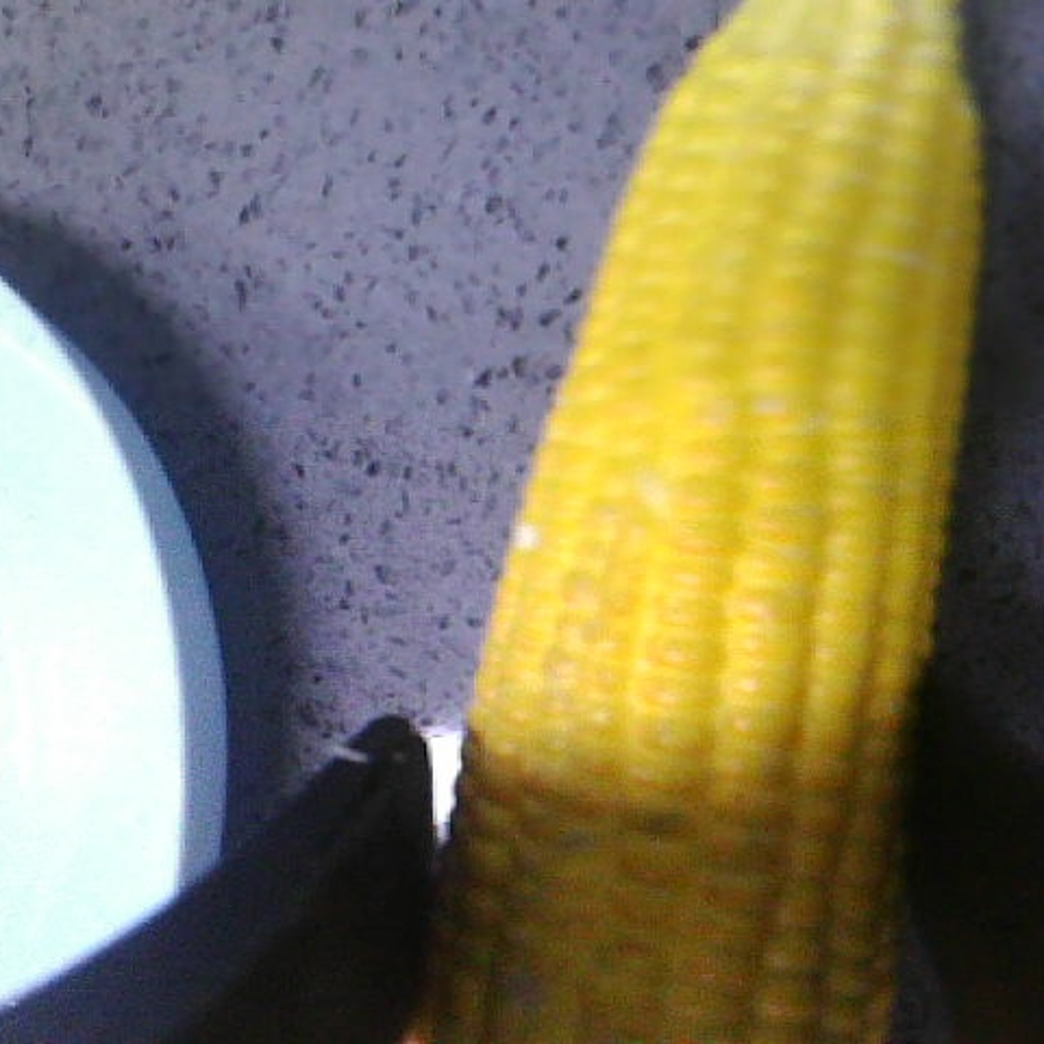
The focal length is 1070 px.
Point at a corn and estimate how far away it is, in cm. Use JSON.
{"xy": [675, 849], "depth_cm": 9.4}
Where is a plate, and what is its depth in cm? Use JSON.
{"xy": [94, 679], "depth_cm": 17.0}
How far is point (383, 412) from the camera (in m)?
0.165
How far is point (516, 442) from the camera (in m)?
0.158
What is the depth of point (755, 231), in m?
0.109
